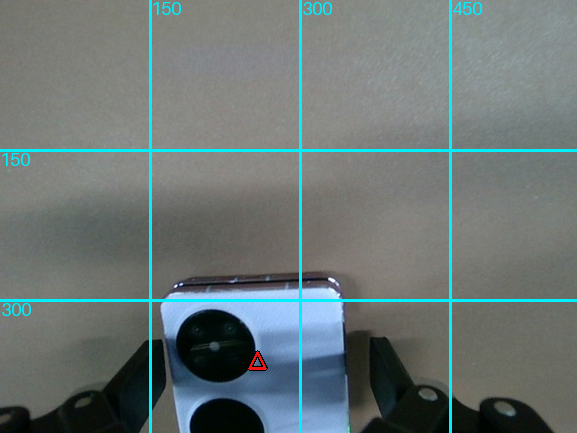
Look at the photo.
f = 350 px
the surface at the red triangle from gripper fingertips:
3 cm
